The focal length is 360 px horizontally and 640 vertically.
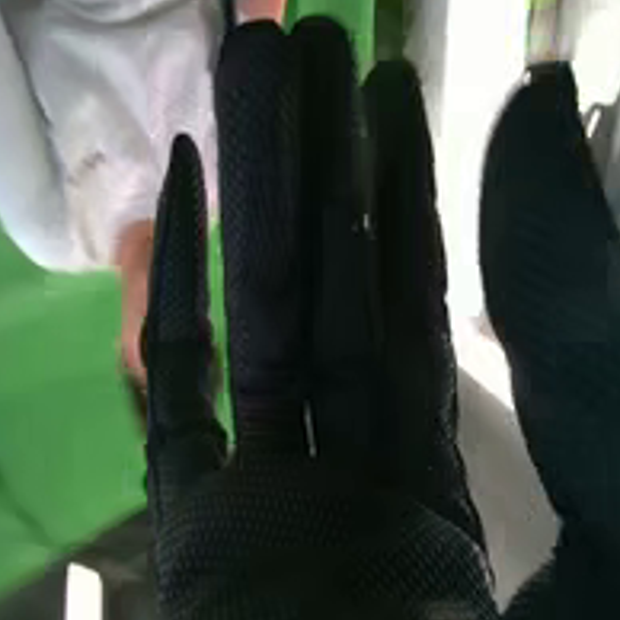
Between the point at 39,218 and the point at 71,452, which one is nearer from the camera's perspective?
the point at 39,218

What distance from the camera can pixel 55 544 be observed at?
1.250m

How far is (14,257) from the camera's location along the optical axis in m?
1.047

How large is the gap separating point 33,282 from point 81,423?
12.16 inches

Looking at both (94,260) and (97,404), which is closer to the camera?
(94,260)

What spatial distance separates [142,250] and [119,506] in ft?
2.920

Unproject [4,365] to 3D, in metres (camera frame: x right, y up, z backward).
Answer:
(-0.929, -0.096, -1.077)

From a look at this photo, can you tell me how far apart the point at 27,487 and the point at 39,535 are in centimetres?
11.4

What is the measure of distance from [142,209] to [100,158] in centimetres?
9.0

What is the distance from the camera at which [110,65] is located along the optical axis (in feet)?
1.996

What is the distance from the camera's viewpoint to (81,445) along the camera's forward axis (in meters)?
1.239

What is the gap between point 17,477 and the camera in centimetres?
114.4

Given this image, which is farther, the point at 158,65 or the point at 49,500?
the point at 49,500

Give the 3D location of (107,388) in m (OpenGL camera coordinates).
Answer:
(-0.715, -0.155, -1.259)

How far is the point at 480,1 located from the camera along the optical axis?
7.884ft

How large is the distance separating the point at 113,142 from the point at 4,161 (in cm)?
16.0

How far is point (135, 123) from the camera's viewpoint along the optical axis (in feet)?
2.129

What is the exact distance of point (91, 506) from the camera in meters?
1.295

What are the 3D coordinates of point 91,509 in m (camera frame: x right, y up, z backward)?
(-0.793, -0.406, -1.298)

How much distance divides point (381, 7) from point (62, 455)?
2817 mm

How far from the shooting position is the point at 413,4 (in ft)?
9.028
